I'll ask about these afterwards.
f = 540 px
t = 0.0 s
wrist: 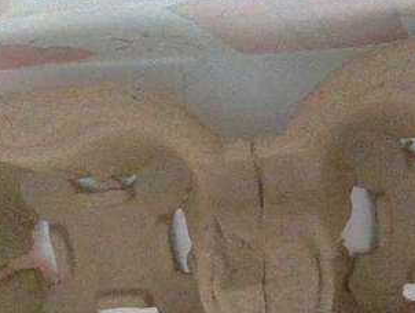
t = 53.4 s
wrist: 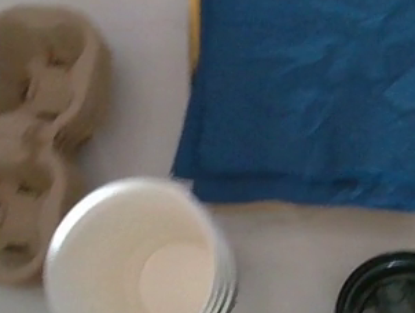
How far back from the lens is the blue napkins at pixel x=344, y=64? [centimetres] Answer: 37.9
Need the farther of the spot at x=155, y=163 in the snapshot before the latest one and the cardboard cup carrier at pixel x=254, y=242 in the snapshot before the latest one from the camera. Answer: spot at x=155, y=163 in the snapshot before the latest one
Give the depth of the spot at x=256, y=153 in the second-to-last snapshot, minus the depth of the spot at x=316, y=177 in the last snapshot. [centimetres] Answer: -22.9
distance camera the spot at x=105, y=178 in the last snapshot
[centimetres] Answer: 45.9
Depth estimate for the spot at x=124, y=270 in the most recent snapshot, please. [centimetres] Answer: 34.2
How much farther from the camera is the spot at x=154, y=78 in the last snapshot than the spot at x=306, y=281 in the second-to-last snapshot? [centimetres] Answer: 35.3
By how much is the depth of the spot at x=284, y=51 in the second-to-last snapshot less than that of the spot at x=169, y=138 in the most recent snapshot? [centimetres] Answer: 29.7
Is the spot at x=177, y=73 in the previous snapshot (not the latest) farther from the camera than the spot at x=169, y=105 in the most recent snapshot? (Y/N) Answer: N
